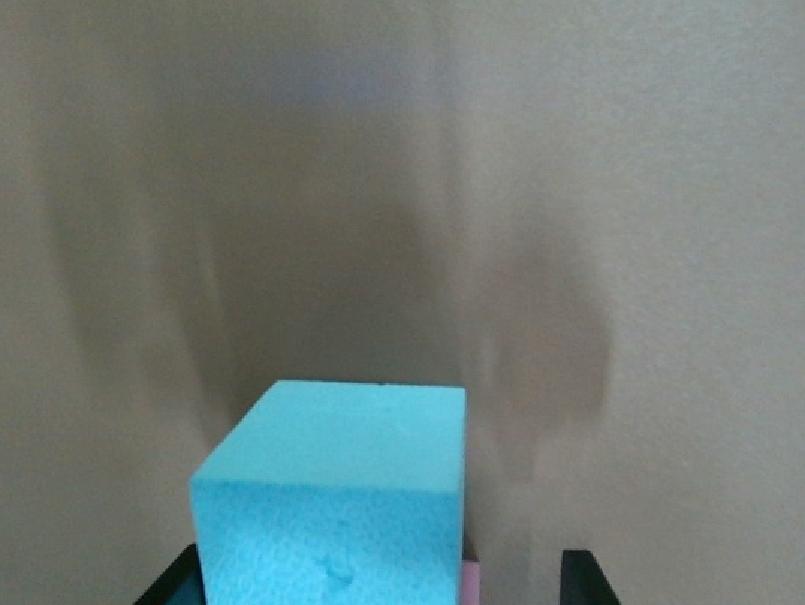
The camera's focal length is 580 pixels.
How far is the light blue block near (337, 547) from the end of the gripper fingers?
roughly 48 mm
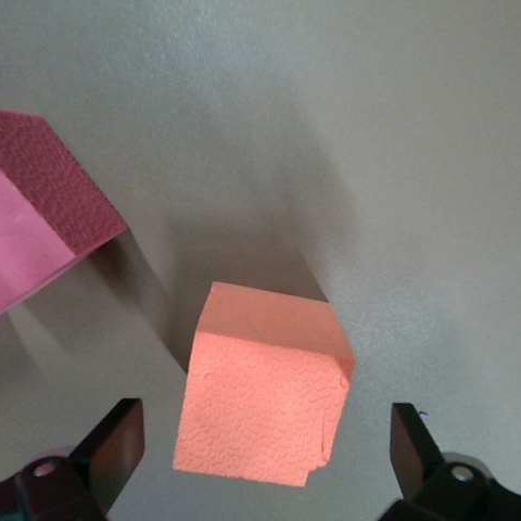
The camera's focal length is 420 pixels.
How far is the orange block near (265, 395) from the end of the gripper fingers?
roughly 17 mm
